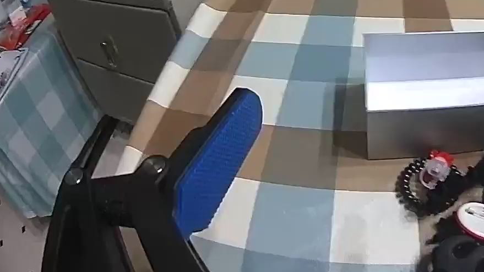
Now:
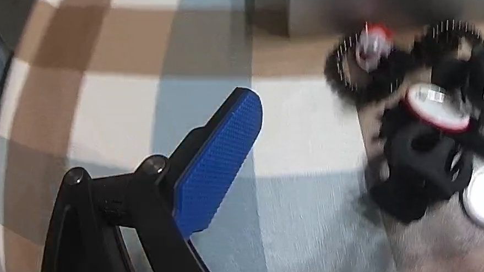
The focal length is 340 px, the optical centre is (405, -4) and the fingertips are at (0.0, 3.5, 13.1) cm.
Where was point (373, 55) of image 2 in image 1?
[434, 178]
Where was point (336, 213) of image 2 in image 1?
out of view
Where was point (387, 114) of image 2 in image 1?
[442, 223]
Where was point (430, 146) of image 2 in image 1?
[467, 253]
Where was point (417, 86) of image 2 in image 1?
[468, 205]
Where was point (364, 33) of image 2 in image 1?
[429, 160]
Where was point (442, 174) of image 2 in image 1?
out of view
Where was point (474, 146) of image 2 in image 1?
out of view
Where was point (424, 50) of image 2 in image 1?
[476, 174]
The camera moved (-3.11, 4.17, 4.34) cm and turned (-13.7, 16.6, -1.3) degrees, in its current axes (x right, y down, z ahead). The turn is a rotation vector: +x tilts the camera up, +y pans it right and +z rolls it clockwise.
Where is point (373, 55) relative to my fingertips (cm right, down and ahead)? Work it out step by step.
Same point in image 1: (434, 178)
Lens distortion: too large to triangulate
Estimated depth ≈ 20.5 cm
Right of the camera = (x - centre x) · depth / focal length = (373 - 405) · 20.5 / 340 = -1.9 cm
Down from the camera = (y - centre y) · depth / focal length = (55 - (-4)) · 20.5 / 340 = 3.6 cm
From the fingertips = (right, down, depth) - fingertips = (-1.9, 3.6, 20.5) - (0.0, 3.5, 13.1) = (-1.9, 0.1, 7.4) cm
Between the fingers? no
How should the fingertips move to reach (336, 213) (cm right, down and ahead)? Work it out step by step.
Same point in image 1: out of view, so can't triangulate
Estimated depth ≈ 14.6 cm
Right of the camera ≈ -3.6 cm
Down from the camera ≈ 11.1 cm
From the fingertips = (right, down, depth) - fingertips = (-3.6, 11.1, 14.6) - (0.0, 3.5, 13.1) = (-3.6, 7.6, 1.5) cm
Between the fingers? no
